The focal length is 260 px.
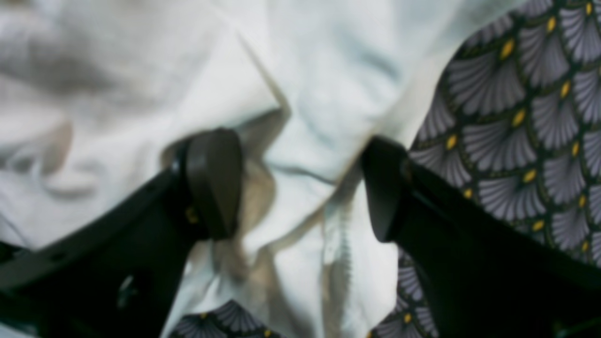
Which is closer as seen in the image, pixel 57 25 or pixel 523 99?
pixel 57 25

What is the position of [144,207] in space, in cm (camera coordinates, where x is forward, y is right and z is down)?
(6.5, -4.0, 1.0)

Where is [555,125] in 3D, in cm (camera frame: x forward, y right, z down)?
(11.4, 11.4, -2.0)

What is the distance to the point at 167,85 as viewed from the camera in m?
0.093

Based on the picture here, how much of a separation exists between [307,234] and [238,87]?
65mm

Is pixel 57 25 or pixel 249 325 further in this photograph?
pixel 249 325

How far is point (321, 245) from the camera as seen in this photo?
0.365 feet

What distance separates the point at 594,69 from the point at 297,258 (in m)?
0.151

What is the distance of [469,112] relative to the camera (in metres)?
0.112

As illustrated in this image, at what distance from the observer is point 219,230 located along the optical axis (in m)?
0.086

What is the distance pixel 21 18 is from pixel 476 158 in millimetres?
180

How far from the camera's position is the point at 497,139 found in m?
0.116

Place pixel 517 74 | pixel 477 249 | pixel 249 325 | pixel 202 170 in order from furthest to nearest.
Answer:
pixel 249 325 > pixel 517 74 > pixel 202 170 > pixel 477 249

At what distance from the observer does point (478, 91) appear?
0.109 metres

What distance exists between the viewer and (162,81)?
9.3 centimetres

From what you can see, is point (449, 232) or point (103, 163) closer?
point (449, 232)

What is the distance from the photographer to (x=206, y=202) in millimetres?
80

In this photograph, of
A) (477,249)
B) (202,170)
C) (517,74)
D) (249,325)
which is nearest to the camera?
(477,249)

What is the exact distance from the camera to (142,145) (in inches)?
3.77

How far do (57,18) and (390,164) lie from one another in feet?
0.380

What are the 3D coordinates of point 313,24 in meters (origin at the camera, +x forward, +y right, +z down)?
(0.086, 0.004, -0.049)

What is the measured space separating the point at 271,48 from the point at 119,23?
1.97 inches

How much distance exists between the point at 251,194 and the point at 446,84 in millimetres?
93
